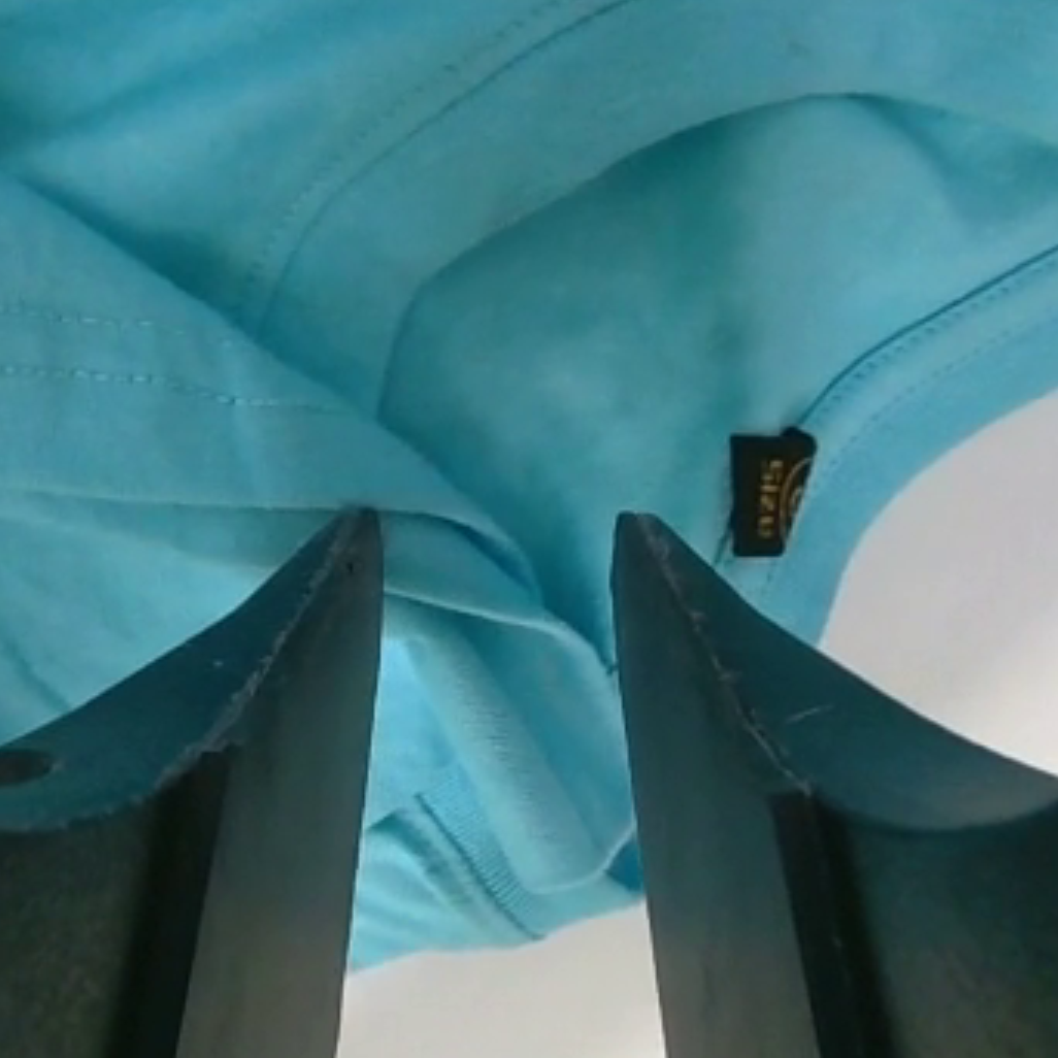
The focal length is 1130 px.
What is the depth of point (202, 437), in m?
0.137
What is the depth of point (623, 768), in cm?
18.4
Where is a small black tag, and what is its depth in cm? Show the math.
Location: (765, 490)
Edges: (769, 556), (773, 439)
Size in pixels = √((773 - 769)² + (556 - 439)²) = 117 px
Physical size ≈ 1.6 cm
Depth = focal length × physical size / size in pixels = 1130 × 1.6 / 117 = 15.5 cm
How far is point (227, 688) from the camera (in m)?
0.091
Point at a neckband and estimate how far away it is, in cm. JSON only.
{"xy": [518, 78], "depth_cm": 13.1}
